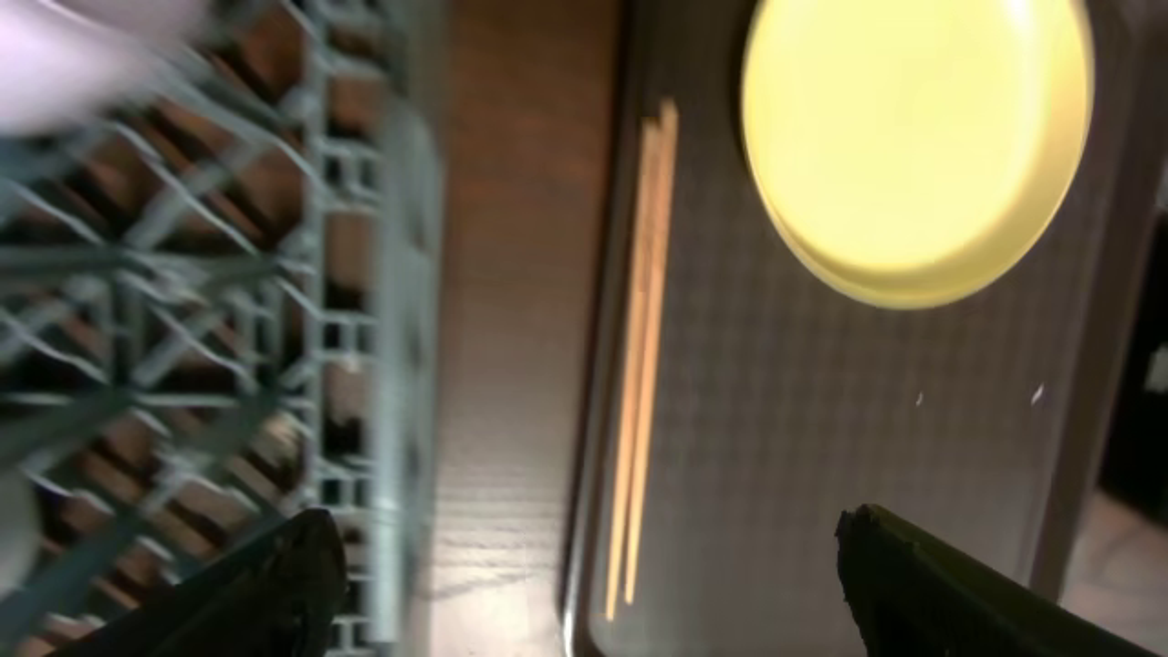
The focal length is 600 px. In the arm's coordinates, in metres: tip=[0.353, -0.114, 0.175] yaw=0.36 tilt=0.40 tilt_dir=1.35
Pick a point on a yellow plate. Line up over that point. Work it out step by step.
Yellow plate: pixel (918, 97)
Going straight down, the gripper lands at: (495, 354)
Gap right in the image ≈ 0.203 m
Gap up in the image ≈ 0.124 m
Image right, in the arm's axes = (cos(yaw), sin(yaw)) = (cos(0.36), sin(0.36)) = (0.936, 0.352)
Image up, in the arm's axes = (-sin(yaw), cos(yaw)) = (-0.352, 0.936)
Move = gap right * image right + gap up * image up = 0.203 * (0.936, 0.352) + 0.124 * (-0.352, 0.936) = (0.146, 0.188) m
New position = tip + move = (0.353, -0.114) + (0.146, 0.188) = (0.499, 0.074) m
Distance to move = sqrt(0.146^2 + 0.188^2) = 0.238 m
Lined up before moving (within 0.02 m)? 0.238 >= 0.02, so no
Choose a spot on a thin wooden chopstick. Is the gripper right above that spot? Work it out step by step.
Thin wooden chopstick: pixel (667, 148)
Going straight down, the gripper lands at: (495, 354)
Gap right in the image ≈ 0.077 m
Gap up in the image ≈ 0.094 m
Image right, in the arm's axes = (cos(yaw), sin(yaw)) = (cos(0.36), sin(0.36)) = (0.936, 0.352)
Image up, in the arm's axes = (-sin(yaw), cos(yaw)) = (-0.352, 0.936)
Move = gap right * image right + gap up * image up = 0.077 * (0.936, 0.352) + 0.094 * (-0.352, 0.936) = (0.039, 0.115) m
New position = tip + move = (0.353, -0.114) + (0.039, 0.115) = (0.392, 0.001) m
Distance to move = sqrt(0.039^2 + 0.115^2) = 0.121 m
Lined up (within 0.02 m)? 0.121 >= 0.02, so no
